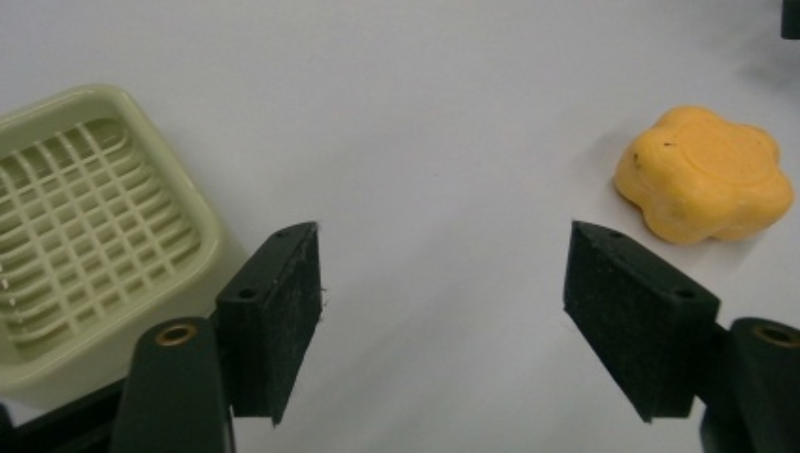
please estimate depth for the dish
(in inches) 6.4 in
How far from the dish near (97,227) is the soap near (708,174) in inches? 9.7 in
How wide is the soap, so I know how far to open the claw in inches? 2.5 in
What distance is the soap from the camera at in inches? 6.4 in
